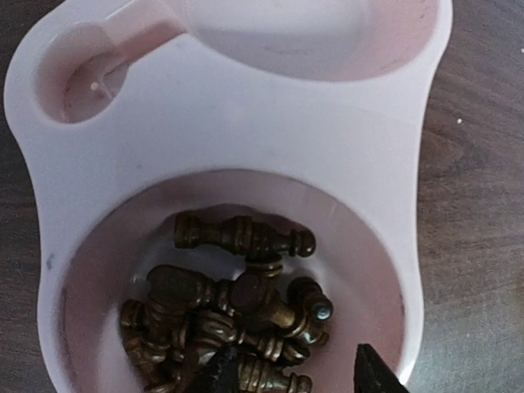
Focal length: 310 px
Right now, the chessmen seen at (191, 314) is 46 mm from the gripper tips.
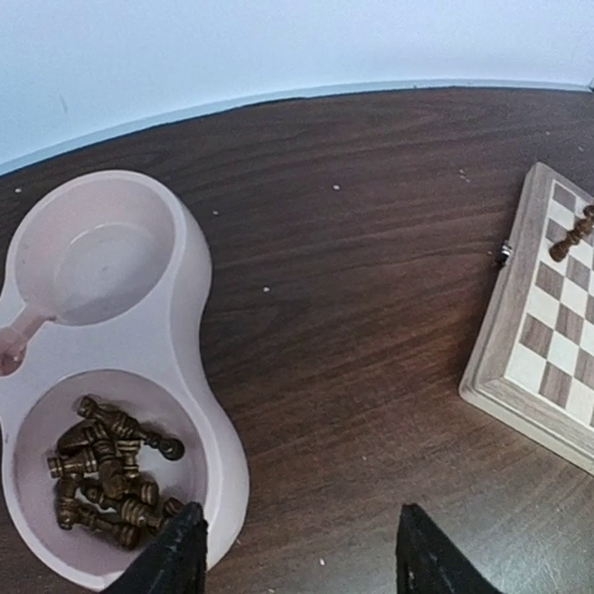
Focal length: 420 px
Right now, the board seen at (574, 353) is 307 mm from the gripper tips.
